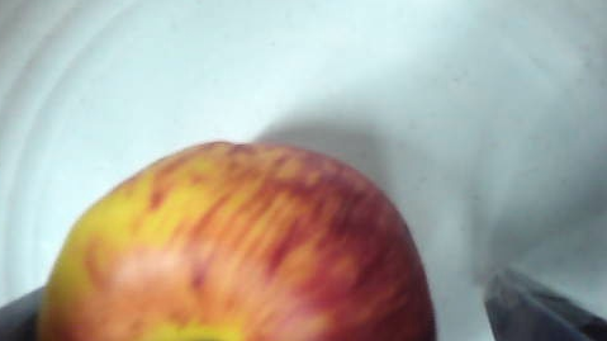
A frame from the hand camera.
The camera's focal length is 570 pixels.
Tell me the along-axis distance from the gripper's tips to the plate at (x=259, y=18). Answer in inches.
1.2
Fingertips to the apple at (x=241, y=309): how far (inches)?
2.2
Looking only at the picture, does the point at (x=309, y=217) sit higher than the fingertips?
yes
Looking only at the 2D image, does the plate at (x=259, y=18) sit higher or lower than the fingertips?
higher
